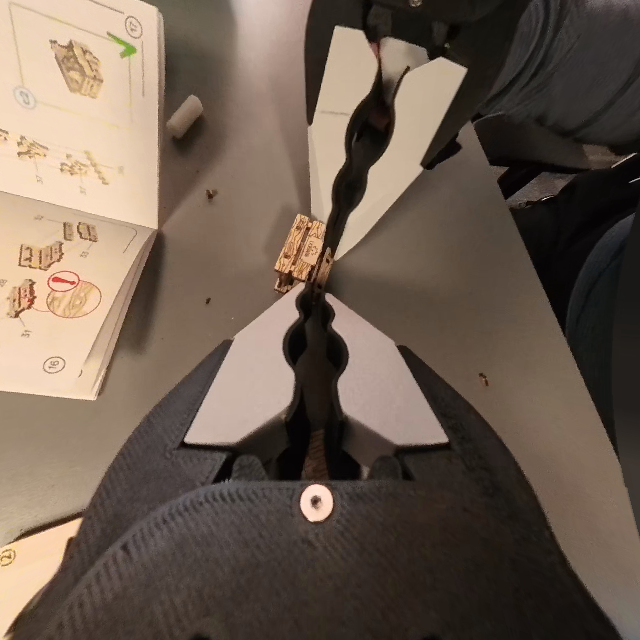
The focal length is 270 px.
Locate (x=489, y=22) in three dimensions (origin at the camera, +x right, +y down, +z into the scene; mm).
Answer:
(71, -126, 113)

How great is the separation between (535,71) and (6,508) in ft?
1.325

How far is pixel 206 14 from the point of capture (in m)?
0.196

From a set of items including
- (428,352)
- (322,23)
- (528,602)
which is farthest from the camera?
(428,352)

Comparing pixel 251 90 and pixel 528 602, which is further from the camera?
pixel 251 90

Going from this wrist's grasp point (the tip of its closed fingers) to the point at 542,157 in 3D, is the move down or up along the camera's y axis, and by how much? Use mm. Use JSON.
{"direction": "up", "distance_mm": 231}

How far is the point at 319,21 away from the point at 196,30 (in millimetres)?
128

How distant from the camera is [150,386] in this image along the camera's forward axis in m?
0.125

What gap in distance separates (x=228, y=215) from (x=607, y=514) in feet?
1.002

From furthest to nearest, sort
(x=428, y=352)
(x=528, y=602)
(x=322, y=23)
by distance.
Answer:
(x=428, y=352), (x=322, y=23), (x=528, y=602)

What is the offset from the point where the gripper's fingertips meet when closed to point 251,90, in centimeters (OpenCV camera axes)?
(-4.8, -14.6, 3.7)

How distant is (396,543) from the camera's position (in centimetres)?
4.5

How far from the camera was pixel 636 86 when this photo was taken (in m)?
0.222

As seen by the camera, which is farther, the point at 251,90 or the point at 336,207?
the point at 251,90

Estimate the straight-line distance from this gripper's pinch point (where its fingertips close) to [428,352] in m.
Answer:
0.080

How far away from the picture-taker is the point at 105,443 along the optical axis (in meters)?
0.115

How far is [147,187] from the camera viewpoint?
135 millimetres

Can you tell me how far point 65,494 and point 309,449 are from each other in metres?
0.101

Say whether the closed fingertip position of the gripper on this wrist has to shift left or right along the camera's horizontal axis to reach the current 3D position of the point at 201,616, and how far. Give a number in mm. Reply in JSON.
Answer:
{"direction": "left", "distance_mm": 17}

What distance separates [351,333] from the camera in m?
0.101

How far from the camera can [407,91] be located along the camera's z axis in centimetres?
12.5

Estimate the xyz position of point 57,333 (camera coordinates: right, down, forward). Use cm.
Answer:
(-10.4, 0.5, 10.6)

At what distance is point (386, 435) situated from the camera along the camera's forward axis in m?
0.066

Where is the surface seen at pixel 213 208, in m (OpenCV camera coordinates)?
(-0.062, -0.065, 0.158)

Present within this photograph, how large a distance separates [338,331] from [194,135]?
0.526 feet

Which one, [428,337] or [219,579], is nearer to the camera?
[219,579]

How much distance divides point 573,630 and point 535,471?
173 mm
